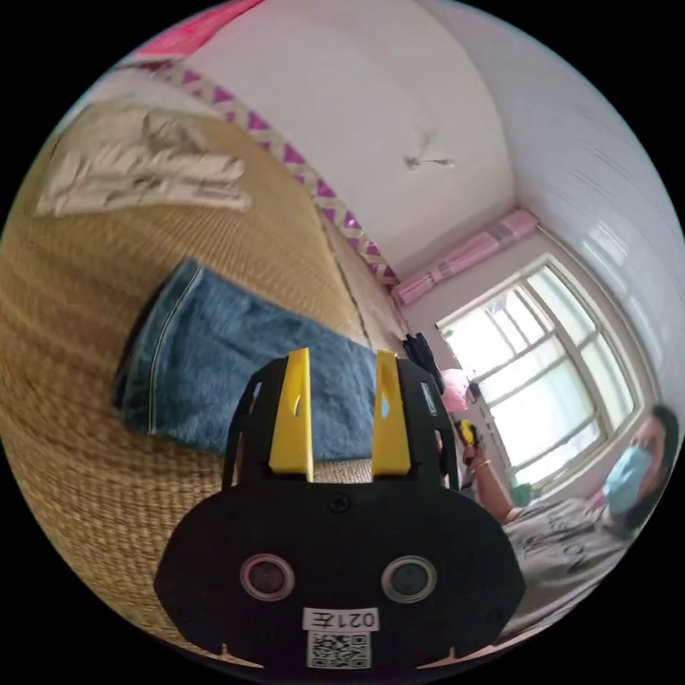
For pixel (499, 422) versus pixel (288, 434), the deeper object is pixel (499, 422).
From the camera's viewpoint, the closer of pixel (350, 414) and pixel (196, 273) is pixel (196, 273).
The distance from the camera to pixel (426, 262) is 2167 mm.
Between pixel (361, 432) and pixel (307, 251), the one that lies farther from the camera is pixel (307, 251).
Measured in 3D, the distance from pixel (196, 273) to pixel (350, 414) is 283 mm.
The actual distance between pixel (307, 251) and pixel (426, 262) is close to 2090 mm.
